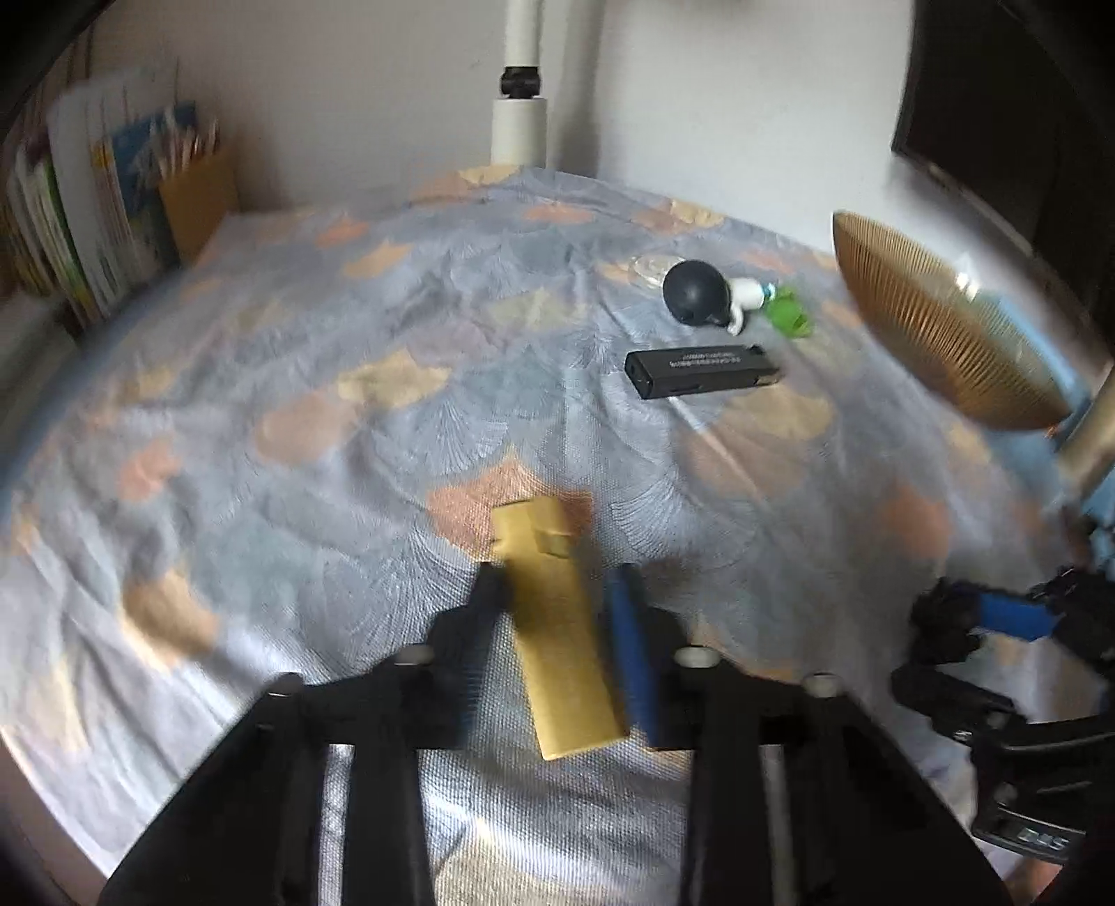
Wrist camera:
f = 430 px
<question>Getting the dark ball to the patterned cloth located at <269, 476> means moving it which way on screen, right or left?
A: right
B: left</question>
<answer>B</answer>
<question>Is the gold rectangular lighter at a smaller or larger distance from the camera than the dark ball? Pick closer or farther.
A: farther
B: closer</question>
<answer>B</answer>
<question>Which way, left or right, should the gold rectangular lighter be dragged across the image to reach the patterned cloth located at <269, 476>?
A: left
B: right</question>
<answer>A</answer>
<question>Check this for me: is the gold rectangular lighter narrower than 2 inches?
A: Yes
B: No</question>
<answer>A</answer>
<question>Toward the dark ball in the image: is the gold rectangular lighter moved up or down?
A: up
B: down</question>
<answer>A</answer>
<question>Picture-wise, is the patterned cloth located at <269, 476> up or down from the gold rectangular lighter?
A: up
B: down</question>
<answer>A</answer>
